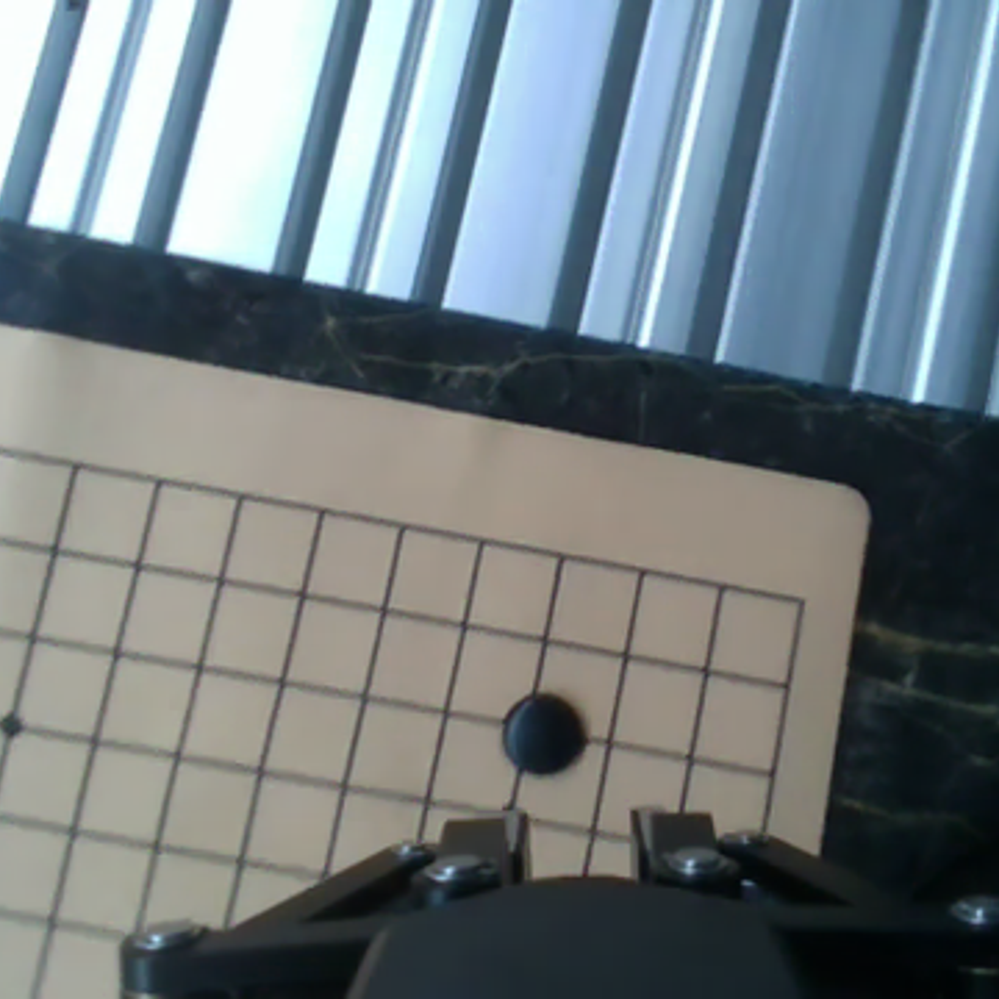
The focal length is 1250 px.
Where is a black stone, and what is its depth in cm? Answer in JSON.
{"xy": [545, 731], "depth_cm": 33.8}
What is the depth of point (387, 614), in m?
0.343
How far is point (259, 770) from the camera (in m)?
0.336
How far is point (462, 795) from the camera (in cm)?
33.6
